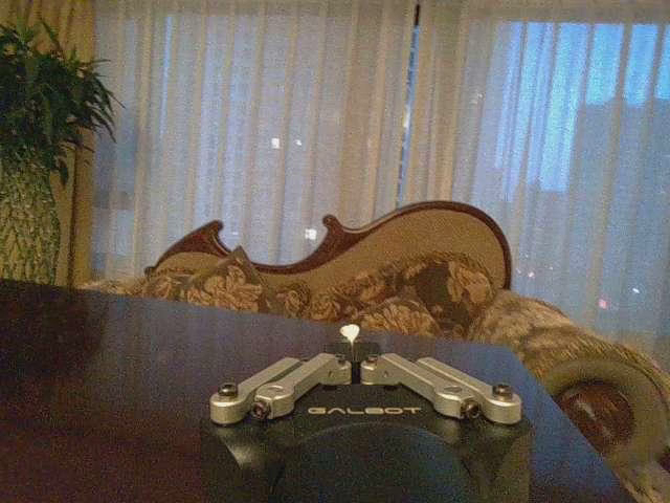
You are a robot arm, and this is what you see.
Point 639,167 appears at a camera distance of 2.23 m.
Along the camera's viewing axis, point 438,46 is 2.37 m out.
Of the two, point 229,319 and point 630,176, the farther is point 630,176.
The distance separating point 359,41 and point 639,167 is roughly 1.72 m.
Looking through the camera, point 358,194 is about 2.50 m away.
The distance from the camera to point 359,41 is 2.41 m.
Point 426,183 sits 2.44 m from the camera.
